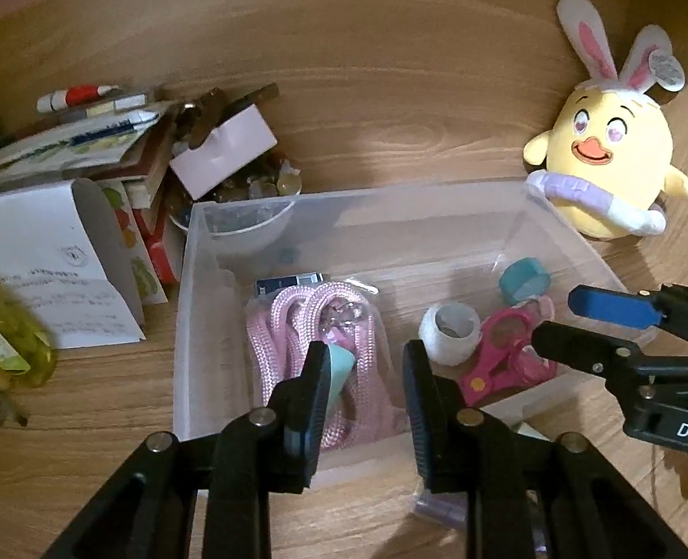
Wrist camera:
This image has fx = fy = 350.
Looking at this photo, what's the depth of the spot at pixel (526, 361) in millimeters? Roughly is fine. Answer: 198 millimetres from the camera.
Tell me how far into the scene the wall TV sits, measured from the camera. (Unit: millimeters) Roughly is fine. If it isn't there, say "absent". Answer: absent
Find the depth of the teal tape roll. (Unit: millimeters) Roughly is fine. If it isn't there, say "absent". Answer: Looks like 234 millimetres.
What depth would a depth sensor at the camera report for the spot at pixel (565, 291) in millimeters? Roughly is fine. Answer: Depth: 224 millimetres.
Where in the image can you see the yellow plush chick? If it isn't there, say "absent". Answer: (609, 171)
